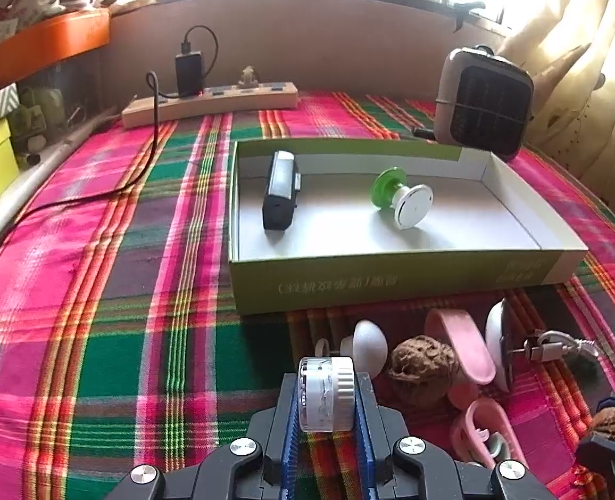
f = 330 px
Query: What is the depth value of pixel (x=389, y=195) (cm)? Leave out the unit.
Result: 22.7
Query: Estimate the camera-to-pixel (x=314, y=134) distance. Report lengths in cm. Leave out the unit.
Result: 35.4
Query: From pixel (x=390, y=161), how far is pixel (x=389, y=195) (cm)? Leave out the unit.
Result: 6.4
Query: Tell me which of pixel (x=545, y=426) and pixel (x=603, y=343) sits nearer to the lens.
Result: pixel (x=545, y=426)
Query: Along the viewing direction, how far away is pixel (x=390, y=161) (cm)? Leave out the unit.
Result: 27.6
